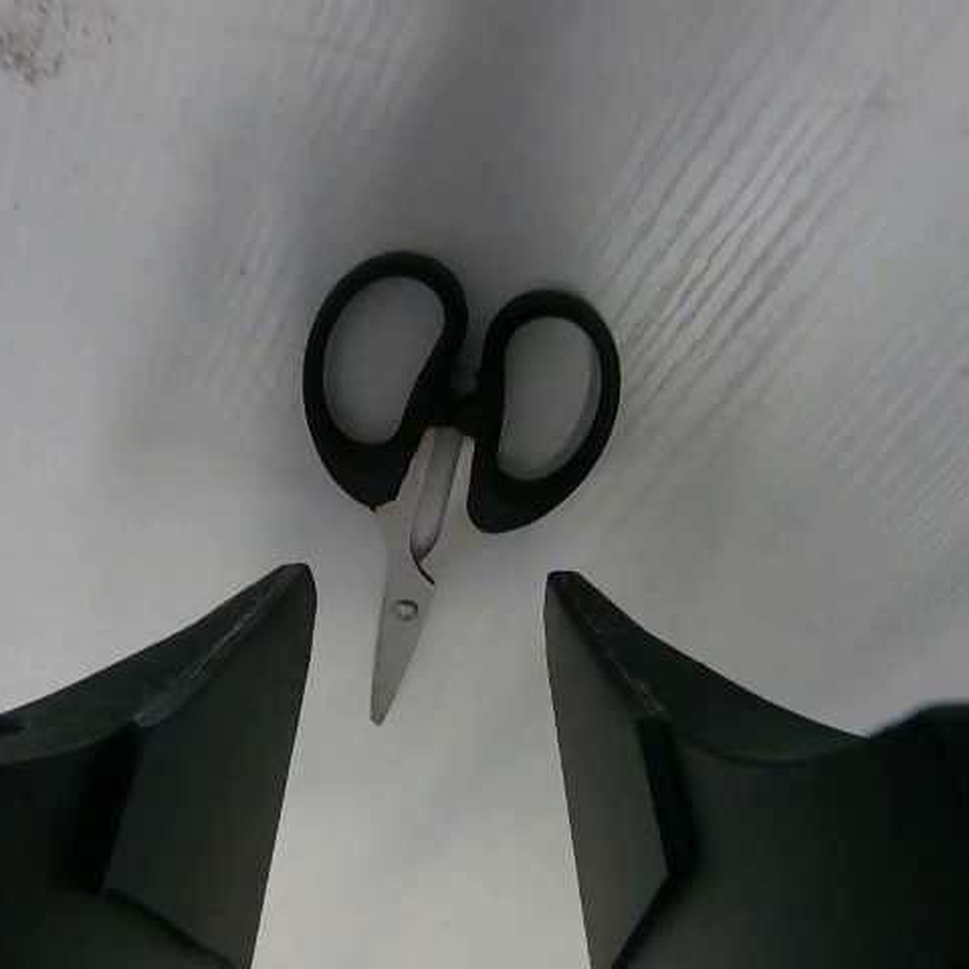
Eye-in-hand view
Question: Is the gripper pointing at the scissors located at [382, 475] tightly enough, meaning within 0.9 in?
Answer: Yes

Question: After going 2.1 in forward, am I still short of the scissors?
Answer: No

